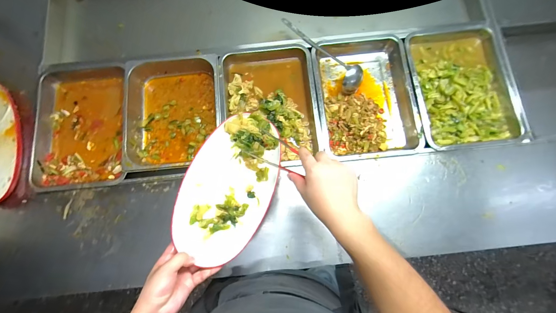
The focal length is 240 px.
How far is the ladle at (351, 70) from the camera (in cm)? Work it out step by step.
Edge pixels: (285, 18), (350, 94)
Real span ~ 28.3 cm
Span in the image = sqrt((350 - 285)**2 + (94 - 18)**2) = 100 px
Depth = focal length * real span / span in the image = 240 * 28.3 / 100 = 67.9 cm
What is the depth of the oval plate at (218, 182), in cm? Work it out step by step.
Edge pixels: (236, 115), (200, 267)
Real span ~ 33.2 cm
Span in the image = sqrt((236 - 200)**2 + (267 - 115)**2) = 156 px
Depth = focal length * real span / span in the image = 240 * 33.2 / 156 = 51.1 cm
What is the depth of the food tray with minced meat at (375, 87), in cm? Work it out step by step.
Edge pixels: (359, 37), (377, 158)
Real span ~ 33.7 cm
Span in the image = sqrt((377 - 359)**2 + (158 - 37)**2) = 122 px
Depth = focal length * real span / span in the image = 240 * 33.7 / 122 = 66.3 cm
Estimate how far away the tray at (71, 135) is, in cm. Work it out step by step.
Edge pixels: (75, 70), (75, 188)
Real span ~ 32.5 cm
Span in the image = 188 - 70 = 118 px
Depth = focal length * real span / span in the image = 240 * 32.5 / 118 = 66.1 cm
